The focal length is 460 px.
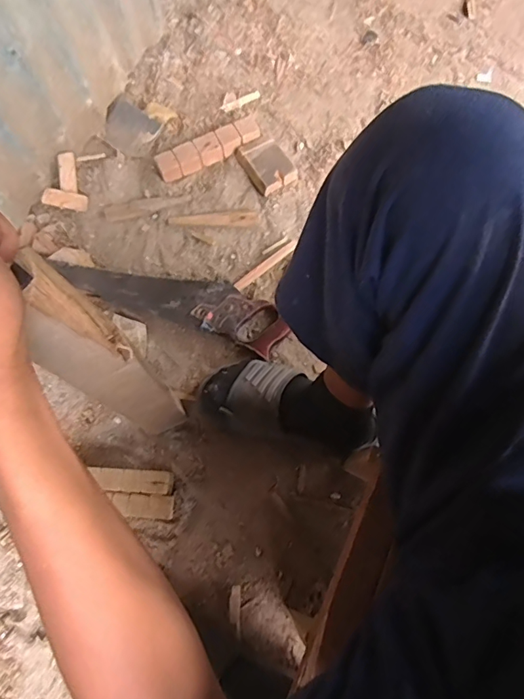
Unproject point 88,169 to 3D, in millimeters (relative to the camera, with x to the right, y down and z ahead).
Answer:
(-299, -308, 817)

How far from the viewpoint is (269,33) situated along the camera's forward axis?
3.097ft

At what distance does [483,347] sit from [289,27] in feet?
3.023

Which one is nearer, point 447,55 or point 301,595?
point 301,595

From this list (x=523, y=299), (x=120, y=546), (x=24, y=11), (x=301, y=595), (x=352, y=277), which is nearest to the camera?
(x=120, y=546)

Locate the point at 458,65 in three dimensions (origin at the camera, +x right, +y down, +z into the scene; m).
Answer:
(0.380, -0.546, 0.922)

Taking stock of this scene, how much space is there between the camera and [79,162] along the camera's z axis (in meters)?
0.818

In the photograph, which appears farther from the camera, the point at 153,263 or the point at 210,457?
the point at 153,263

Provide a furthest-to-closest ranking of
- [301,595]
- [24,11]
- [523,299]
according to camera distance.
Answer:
[24,11] → [301,595] → [523,299]

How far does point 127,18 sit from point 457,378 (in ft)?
2.771

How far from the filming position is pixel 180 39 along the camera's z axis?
908mm

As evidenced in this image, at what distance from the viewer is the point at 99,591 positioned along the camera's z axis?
223 millimetres

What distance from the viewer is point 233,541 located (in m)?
0.611

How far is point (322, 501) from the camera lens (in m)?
0.634

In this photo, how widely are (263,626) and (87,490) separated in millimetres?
456

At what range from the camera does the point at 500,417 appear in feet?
1.016

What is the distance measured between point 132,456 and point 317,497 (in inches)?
10.76

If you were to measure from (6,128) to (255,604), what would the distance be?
747mm

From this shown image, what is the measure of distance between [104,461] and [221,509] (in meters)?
0.185

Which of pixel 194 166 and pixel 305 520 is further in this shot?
pixel 194 166

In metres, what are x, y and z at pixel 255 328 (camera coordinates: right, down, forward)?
(-0.011, -0.031, 0.734)

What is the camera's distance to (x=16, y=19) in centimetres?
63.6

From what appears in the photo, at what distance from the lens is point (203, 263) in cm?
78.2
